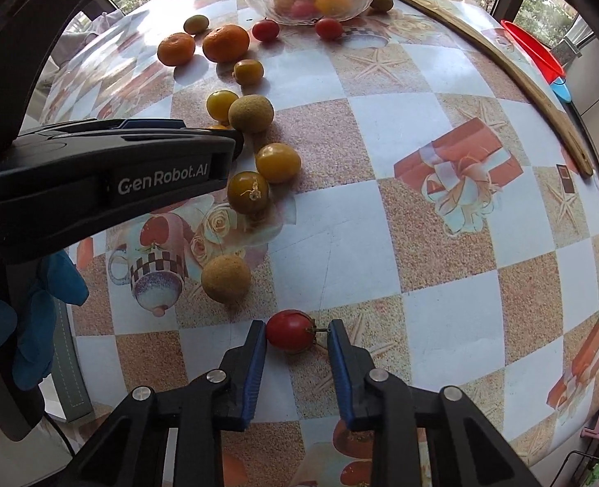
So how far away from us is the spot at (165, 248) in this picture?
I'd say 145 mm.

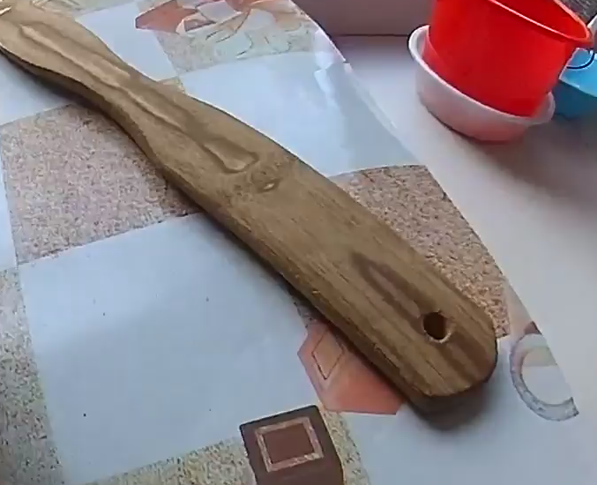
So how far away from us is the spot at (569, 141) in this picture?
I'd say 1162 mm.

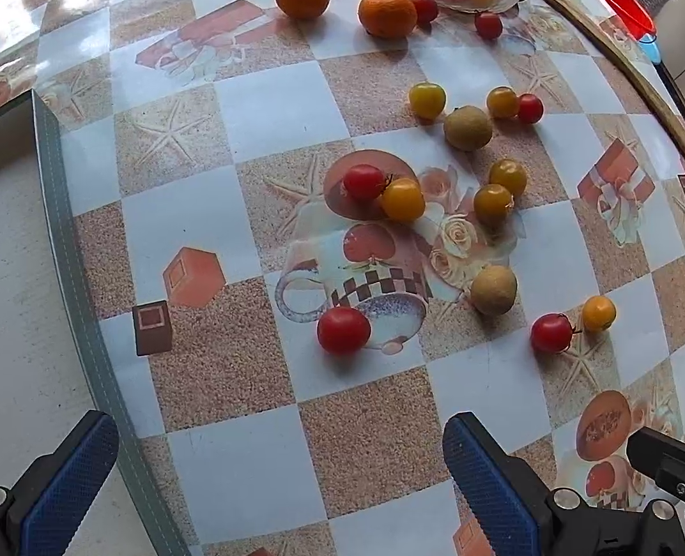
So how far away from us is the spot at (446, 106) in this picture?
I'd say 226 mm.

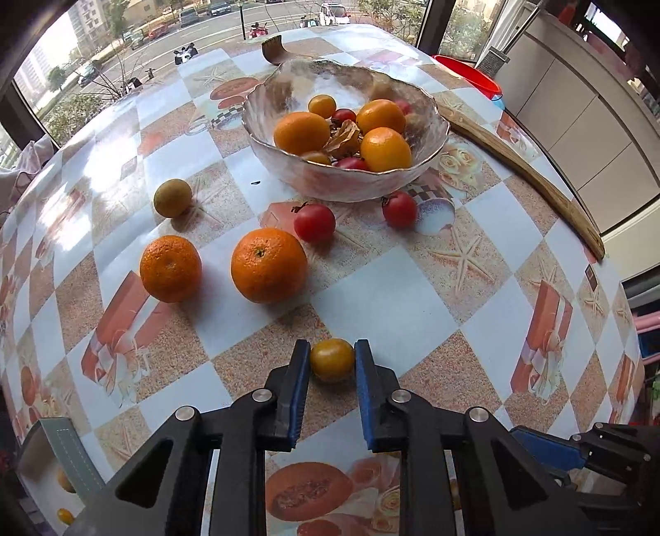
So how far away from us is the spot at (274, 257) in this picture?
I'd say 111 mm.

